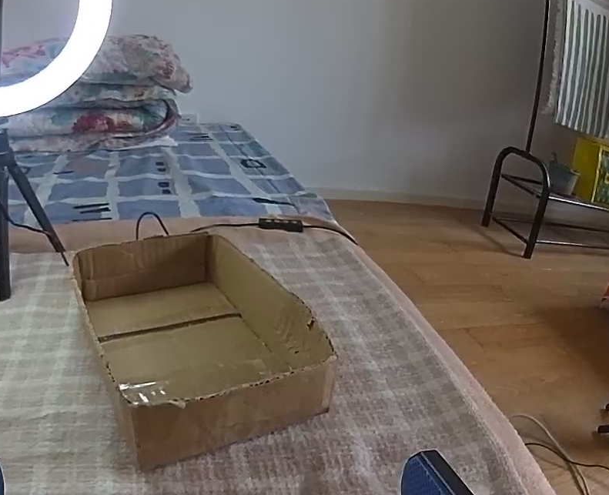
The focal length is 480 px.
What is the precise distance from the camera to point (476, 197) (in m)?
2.239

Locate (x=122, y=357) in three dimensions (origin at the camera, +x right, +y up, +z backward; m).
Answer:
(-0.163, -0.098, -0.394)

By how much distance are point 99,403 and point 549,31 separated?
1996mm

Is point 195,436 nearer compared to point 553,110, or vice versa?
point 195,436

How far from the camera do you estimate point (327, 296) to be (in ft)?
1.816

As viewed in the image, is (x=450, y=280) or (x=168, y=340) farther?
(x=450, y=280)

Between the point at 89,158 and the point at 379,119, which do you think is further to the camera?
the point at 379,119

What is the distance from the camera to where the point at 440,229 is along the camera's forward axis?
1887mm

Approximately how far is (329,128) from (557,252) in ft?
3.676

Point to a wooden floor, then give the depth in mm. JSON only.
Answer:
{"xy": [482, 298], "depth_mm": 1379}

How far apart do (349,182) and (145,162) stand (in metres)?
1.094

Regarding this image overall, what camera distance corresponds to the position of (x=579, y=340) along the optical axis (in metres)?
1.237

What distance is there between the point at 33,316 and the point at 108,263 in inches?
3.95

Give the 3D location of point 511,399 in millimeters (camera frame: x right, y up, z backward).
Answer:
(476, -312, -950)

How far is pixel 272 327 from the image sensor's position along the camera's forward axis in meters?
0.443

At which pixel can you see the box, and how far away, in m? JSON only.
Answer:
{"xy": [235, 413], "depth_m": 0.304}

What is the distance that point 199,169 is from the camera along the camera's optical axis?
42.59 inches

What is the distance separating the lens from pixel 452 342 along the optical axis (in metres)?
1.133

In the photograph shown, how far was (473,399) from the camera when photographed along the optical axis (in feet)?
1.326
